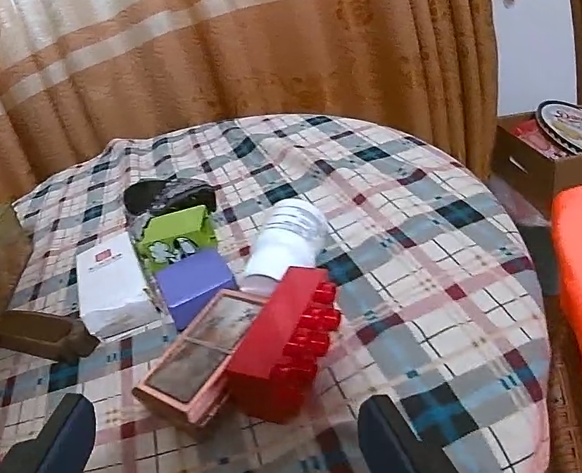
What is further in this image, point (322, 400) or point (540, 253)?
point (540, 253)

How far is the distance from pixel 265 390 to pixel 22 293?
0.250 m

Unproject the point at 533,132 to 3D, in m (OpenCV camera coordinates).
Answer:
(0.573, -0.252, 0.880)

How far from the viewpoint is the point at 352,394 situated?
0.157 m

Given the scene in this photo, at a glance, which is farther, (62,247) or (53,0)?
(53,0)

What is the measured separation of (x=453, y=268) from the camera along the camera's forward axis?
20.2 centimetres

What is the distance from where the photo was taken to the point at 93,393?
194mm

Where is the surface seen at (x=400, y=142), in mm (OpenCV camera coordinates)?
(90, -76, 337)

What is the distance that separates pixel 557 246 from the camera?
1.278ft

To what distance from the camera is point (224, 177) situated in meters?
0.376

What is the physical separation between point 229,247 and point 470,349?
0.557 feet

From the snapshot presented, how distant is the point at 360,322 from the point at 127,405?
0.383 ft

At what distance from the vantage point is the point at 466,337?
0.542 ft

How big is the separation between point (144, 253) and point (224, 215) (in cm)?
8.2

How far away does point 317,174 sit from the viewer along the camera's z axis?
323 millimetres

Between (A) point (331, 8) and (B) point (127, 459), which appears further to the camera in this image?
(A) point (331, 8)

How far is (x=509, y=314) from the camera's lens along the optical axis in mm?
170

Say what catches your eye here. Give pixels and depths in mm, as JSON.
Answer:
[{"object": "pink compact", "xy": [203, 360], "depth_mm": 178}, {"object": "tin", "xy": [565, 139], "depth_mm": 824}, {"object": "purple box", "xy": [195, 283], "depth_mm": 224}, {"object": "red brick", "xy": [283, 343], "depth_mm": 160}, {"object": "white bottle", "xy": [283, 237], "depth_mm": 218}, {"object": "dark pouch", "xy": [167, 195], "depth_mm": 306}]
